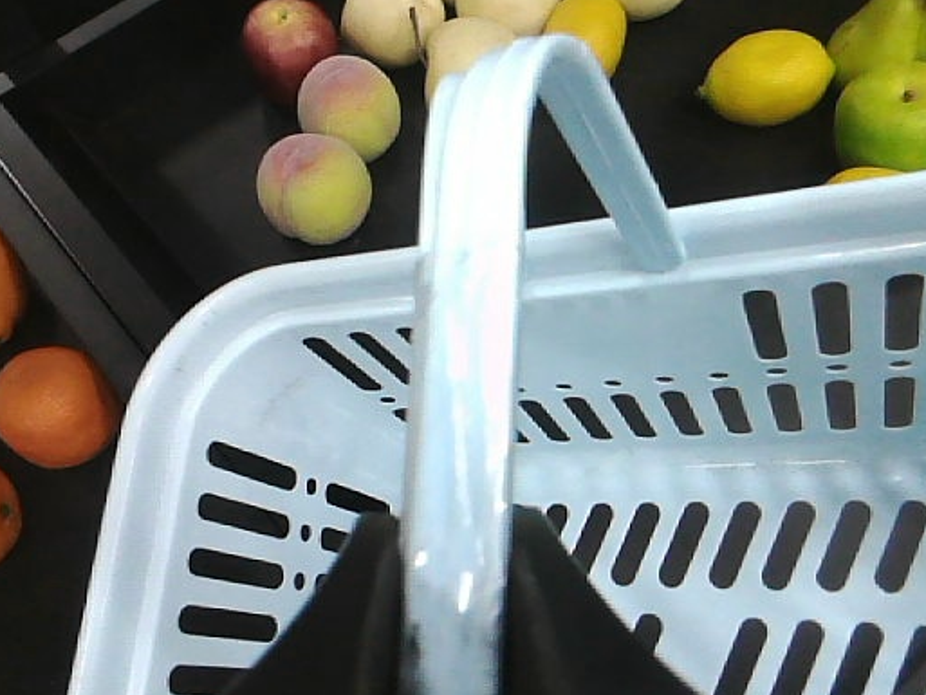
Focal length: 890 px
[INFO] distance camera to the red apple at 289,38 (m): 0.674
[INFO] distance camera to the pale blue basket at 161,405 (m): 0.262
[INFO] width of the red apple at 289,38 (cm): 6.7
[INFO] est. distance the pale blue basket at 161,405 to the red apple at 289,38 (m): 0.483
